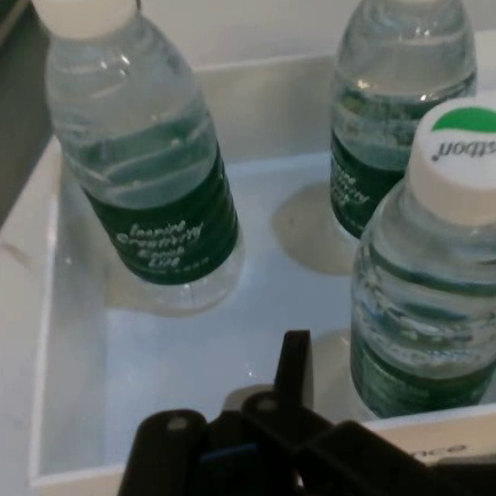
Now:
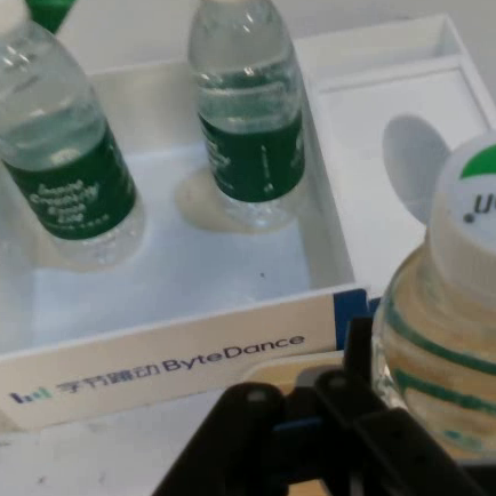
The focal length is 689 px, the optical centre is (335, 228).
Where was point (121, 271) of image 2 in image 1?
[213, 318]
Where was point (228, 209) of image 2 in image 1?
[342, 245]
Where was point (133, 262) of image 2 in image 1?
[226, 306]
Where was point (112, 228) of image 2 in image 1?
[211, 271]
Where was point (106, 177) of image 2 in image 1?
[213, 214]
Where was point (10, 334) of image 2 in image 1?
[84, 408]
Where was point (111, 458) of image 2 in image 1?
out of view
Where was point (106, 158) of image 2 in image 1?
[215, 189]
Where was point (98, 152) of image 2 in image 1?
[207, 183]
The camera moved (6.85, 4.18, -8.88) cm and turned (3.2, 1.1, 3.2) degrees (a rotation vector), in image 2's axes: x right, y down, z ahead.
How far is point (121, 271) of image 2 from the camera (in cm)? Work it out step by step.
In image 1: (213, 318)
Lens distortion: small
Without the rotation = (213, 318) rotated by (-3.2, -1.1, -3.2) degrees = (204, 365)
Parallax in y = 365 - 271 = 94 px
Pixels from centre = 365 - 228 = 137 px
Depth = (focal length * move down - pixels from centre * move ahead) / parallax = (689 * 4.18 - 137 * (-8.88)) / 94 = (2880.02 - (-1216.56)) / 94 = 4096.58 / 94 = 43.6 cm
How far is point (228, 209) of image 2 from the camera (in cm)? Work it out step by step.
In image 1: (342, 245)
Lens distortion: small
Without the rotation = (342, 245) rotated by (-3.2, -1.1, -3.2) degrees = (331, 284)
Parallax in x = 331 - 228 = 103 px
Pixels from centre = 331 - 335 = -4 px
Depth = (focal length * move right - pixels from centre * move ahead) / parallax = (689 * 6.85 - (-4) * (-8.88)) / 103 = (4719.65 - 35.52) / 103 = 4684.13 / 103 = 45.5 cm
